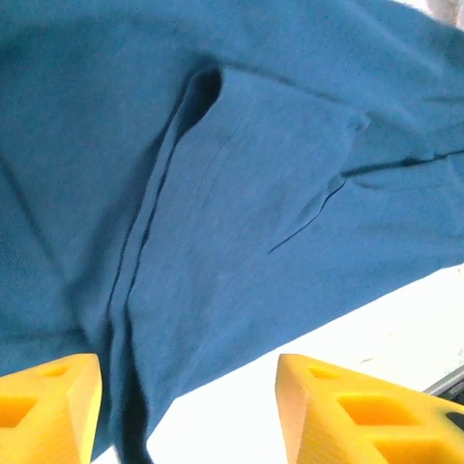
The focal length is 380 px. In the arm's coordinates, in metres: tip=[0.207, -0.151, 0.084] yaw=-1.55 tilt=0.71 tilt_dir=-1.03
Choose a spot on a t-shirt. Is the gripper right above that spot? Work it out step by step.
T-shirt: at (236, 193)
Spot straight below the gripper: (83, 305)
Offset right in the picture ≈ 0.083 m
Offset up in the picture ≈ 0.042 m
Picture right, in the arm's axes = (cos(yaw), sin(yaw)) = (cos(-1.55), sin(-1.55)) = (0.021, -1.000)
Picture up, in the arm's axes = (-sin(yaw), cos(yaw)) = (1.000, 0.021)
Move = offset right * picture right + offset up * picture up = 0.083 * (0.021, -1.000) + 0.042 * (1.000, 0.021) = (0.044, -0.082) m
Goal = tip + move = (0.207, -0.151) + (0.044, -0.082) = (0.251, -0.233) m
Distance to move = sqrt(0.044^2 + (-0.082)^2) = 0.093 m
Lined up (within 0.02 m)? 0.093 >= 0.02, so no
